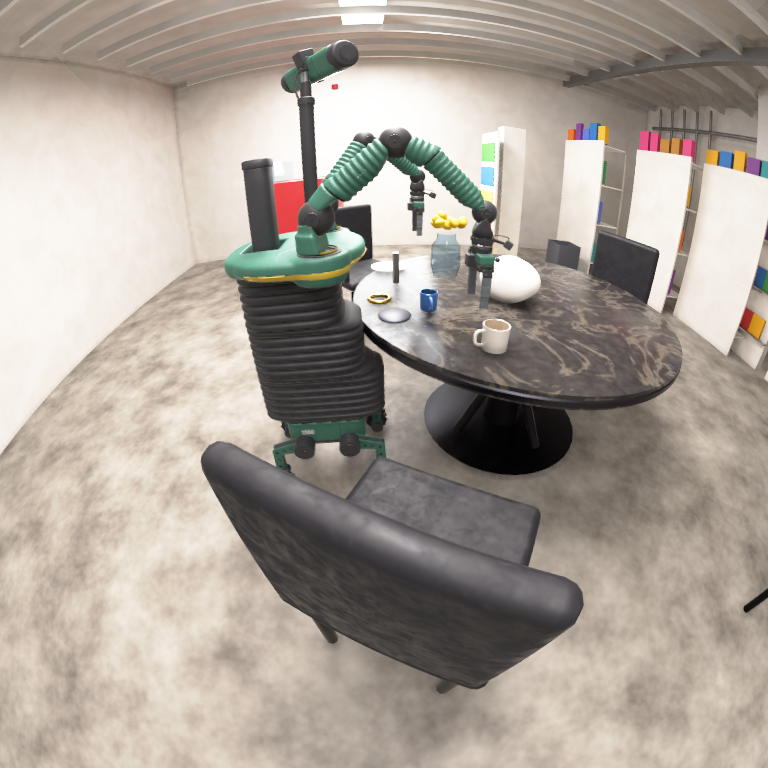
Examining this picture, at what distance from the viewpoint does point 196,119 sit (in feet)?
12.915

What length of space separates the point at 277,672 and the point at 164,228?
5481 mm

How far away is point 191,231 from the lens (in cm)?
501.4

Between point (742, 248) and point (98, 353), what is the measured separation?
6.667 meters

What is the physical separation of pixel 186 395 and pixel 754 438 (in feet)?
13.658

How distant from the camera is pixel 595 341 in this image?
3.826 ft

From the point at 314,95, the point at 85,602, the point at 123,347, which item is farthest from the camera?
the point at 314,95

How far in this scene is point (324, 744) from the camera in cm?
68.0

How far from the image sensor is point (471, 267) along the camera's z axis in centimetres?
103.6

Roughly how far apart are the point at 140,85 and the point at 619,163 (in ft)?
25.332

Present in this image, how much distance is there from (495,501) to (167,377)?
249.9 cm

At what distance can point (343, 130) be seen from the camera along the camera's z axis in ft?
14.264

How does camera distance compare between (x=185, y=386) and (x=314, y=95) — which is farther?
(x=314, y=95)

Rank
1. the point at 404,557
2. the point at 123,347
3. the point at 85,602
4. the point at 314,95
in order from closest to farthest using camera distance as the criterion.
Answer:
the point at 404,557 → the point at 85,602 → the point at 123,347 → the point at 314,95

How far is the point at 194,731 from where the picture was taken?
0.644m

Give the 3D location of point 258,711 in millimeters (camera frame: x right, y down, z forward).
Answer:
(-408, 1064, 755)

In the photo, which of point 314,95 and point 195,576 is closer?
point 195,576

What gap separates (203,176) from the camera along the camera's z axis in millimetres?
4513

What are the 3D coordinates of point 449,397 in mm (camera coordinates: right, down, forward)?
(387, 80, 2077)

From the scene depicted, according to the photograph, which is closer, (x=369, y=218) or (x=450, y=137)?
(x=369, y=218)

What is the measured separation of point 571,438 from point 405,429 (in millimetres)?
933

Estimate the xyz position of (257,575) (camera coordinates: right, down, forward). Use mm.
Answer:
(-498, 754, 1200)

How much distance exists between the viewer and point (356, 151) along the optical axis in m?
1.169
